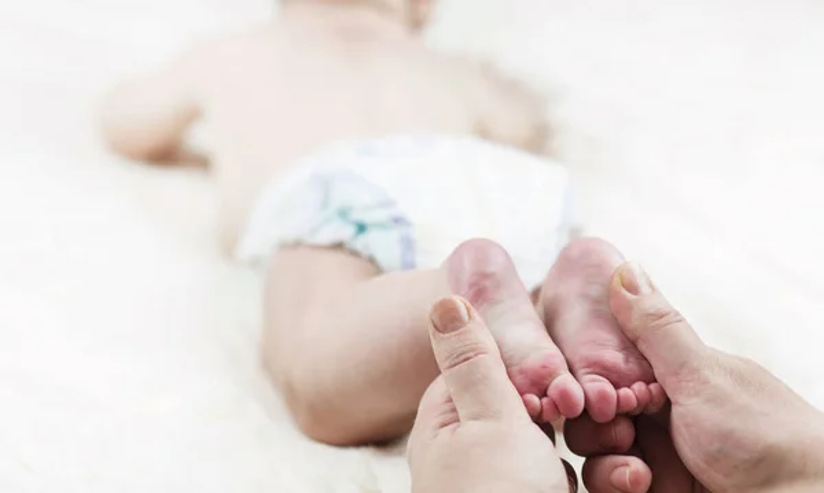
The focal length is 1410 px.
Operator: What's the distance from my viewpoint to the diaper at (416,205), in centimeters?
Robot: 92.5 cm.
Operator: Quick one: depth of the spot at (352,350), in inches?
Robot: 31.9 in.
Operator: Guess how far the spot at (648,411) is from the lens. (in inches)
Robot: 28.5 in.
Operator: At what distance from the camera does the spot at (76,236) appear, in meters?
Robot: 1.059 m.
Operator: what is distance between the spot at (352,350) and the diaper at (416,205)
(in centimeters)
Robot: 14.9 cm.
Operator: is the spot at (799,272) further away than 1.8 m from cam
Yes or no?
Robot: No.
